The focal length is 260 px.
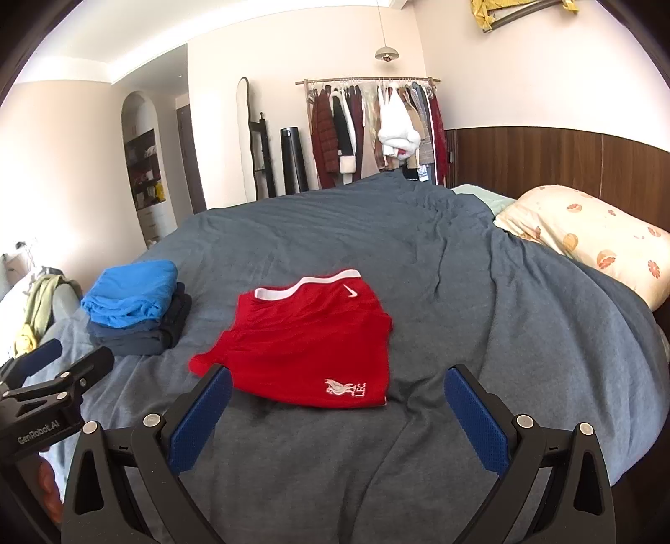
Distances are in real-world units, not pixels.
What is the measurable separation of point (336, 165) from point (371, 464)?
64.22 inches

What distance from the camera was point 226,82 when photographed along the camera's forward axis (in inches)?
57.07

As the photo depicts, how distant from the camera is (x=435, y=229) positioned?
2.475 ft

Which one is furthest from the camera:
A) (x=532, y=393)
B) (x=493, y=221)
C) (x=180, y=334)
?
(x=493, y=221)

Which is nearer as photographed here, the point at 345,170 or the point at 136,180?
the point at 345,170

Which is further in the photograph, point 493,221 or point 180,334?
point 493,221

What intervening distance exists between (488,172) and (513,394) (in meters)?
1.390

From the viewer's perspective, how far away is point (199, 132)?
167.0cm

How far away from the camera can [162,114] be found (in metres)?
2.311

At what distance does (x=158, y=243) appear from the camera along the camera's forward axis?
1.082 meters

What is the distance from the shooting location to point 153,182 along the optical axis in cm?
287.2

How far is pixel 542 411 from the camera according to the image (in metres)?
0.188

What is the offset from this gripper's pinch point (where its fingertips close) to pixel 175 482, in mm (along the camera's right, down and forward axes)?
(-40, 10, -90)

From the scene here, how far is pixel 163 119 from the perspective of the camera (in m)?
2.352

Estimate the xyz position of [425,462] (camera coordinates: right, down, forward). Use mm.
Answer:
(84, 169, 199)

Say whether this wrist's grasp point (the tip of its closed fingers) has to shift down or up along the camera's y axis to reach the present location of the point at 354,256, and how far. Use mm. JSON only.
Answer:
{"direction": "up", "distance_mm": 119}

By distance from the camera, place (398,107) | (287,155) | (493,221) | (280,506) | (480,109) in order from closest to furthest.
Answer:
1. (280,506)
2. (493,221)
3. (480,109)
4. (398,107)
5. (287,155)

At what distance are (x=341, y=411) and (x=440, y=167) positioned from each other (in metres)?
1.793

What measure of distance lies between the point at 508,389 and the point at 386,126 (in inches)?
63.64

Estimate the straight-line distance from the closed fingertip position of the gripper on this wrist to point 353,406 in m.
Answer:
0.157

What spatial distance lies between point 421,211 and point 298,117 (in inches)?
54.33

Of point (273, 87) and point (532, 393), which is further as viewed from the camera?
point (273, 87)

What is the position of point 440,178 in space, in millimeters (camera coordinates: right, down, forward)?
(721, -783, 1626)

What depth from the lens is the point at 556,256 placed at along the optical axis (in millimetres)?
457

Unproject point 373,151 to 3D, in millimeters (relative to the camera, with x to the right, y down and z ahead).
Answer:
(227, -898, 1517)

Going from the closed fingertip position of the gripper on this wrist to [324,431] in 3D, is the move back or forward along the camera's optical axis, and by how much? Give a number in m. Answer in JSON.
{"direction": "forward", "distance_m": 0.108}

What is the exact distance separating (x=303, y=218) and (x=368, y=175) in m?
0.828
